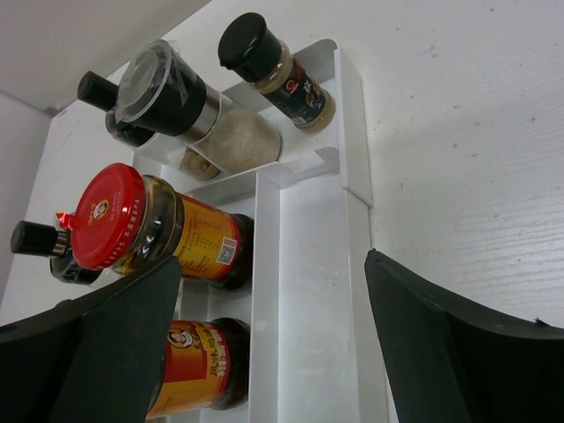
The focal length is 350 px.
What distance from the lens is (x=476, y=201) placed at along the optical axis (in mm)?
219

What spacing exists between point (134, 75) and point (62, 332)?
0.23 meters

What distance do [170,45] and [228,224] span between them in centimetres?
12.8

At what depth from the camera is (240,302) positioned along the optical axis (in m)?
0.30

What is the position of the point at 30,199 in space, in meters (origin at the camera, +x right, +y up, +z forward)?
(-0.500, 0.024, 0.693)

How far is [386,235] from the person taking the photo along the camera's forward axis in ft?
0.81

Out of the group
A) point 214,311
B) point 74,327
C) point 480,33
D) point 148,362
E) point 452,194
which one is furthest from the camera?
point 214,311

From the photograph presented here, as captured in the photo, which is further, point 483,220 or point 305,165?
point 305,165

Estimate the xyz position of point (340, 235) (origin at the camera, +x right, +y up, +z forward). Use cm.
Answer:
(4.4, -1.8, 26.4)

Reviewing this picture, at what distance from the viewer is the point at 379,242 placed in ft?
0.81

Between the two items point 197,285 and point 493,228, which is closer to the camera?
point 493,228

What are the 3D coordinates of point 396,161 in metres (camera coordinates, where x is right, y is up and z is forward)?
(0.085, 0.036, 0.259)

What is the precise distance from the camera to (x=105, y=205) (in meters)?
0.20

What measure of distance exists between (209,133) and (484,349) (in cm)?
25.4

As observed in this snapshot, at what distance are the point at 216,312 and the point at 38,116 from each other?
0.77 m

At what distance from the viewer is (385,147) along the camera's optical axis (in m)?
0.27

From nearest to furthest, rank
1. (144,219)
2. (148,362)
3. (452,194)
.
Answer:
(148,362)
(144,219)
(452,194)

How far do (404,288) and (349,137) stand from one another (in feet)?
0.55

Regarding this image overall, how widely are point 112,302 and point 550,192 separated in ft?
0.75

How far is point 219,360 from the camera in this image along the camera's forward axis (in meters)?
0.23

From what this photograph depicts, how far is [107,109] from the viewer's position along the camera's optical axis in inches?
11.49

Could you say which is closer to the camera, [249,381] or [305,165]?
[249,381]

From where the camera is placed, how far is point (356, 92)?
27.9 cm
